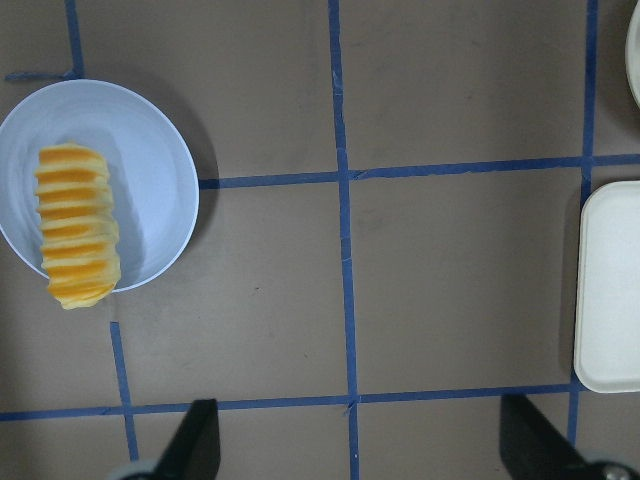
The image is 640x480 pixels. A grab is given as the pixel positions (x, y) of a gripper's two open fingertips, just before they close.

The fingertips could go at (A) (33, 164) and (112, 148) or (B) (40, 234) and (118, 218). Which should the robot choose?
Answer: B

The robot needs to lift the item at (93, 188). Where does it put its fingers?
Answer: [[34, 234], [126, 224]]

